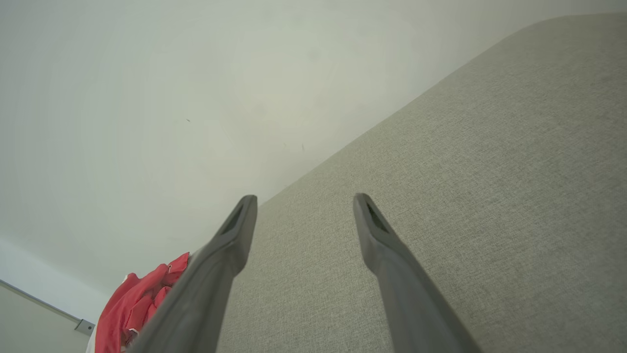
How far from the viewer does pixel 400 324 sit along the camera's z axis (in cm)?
6.3

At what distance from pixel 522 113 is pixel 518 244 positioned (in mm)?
150

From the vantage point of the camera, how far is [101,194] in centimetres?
73.9

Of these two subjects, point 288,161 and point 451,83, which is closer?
point 451,83

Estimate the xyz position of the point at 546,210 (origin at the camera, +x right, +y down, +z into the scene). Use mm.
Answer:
(166, 25, 164)

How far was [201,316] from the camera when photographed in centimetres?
6.1

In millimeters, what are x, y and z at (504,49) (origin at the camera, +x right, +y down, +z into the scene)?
(293, -192, 354)

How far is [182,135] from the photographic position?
2.086ft

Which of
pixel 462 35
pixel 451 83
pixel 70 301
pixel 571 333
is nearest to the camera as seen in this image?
pixel 571 333

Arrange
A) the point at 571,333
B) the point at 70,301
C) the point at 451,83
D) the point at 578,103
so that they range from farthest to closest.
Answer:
the point at 70,301 → the point at 451,83 → the point at 578,103 → the point at 571,333

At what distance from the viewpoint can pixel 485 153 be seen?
0.227 m

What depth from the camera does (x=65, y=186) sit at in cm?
72.6

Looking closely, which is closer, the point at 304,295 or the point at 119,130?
the point at 304,295

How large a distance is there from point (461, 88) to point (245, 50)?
1.450 feet

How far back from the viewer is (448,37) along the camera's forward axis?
0.513 m

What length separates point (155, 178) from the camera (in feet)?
2.309

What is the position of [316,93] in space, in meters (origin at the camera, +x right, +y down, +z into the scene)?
(0.010, -0.197, 0.577)

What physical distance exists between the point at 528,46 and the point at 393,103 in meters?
0.286

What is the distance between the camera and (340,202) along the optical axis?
31.9 centimetres

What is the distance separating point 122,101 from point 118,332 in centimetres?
52.3

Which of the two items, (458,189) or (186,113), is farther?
(186,113)

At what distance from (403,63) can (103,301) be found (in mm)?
1463

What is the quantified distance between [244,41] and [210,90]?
5.58 inches
